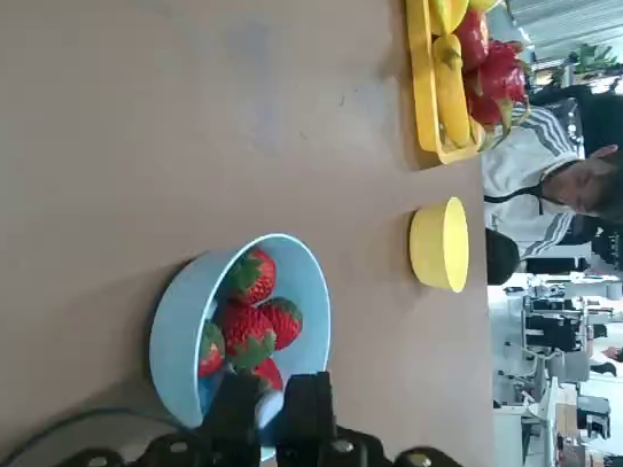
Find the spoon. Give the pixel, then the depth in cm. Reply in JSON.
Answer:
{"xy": [266, 410], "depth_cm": 12.1}

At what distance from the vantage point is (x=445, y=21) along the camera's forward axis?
54.8 cm

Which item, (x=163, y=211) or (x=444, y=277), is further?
(x=444, y=277)

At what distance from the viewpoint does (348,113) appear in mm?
423

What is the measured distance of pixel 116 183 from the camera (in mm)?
213

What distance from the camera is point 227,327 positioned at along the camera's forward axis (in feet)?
0.766

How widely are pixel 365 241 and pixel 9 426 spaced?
1.086 ft

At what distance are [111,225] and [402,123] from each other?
1.339 ft

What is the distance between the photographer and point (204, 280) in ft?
0.665

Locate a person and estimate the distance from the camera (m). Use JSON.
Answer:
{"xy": [576, 176], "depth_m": 1.169}

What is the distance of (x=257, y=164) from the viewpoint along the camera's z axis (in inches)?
12.01

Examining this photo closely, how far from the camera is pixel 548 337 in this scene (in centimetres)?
534.7

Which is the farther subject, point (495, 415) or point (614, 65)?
point (614, 65)

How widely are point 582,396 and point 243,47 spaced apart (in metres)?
2.928

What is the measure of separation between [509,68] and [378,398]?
49.5cm

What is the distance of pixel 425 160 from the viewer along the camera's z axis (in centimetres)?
60.7

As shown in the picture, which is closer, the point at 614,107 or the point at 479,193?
the point at 479,193

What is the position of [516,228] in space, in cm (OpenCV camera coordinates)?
(61.2, -1.3, 133.1)

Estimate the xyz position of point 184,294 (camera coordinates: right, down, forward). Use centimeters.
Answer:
(-6.0, 2.9, 20.7)

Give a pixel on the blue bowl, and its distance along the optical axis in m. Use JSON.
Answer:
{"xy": [180, 319], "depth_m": 0.199}
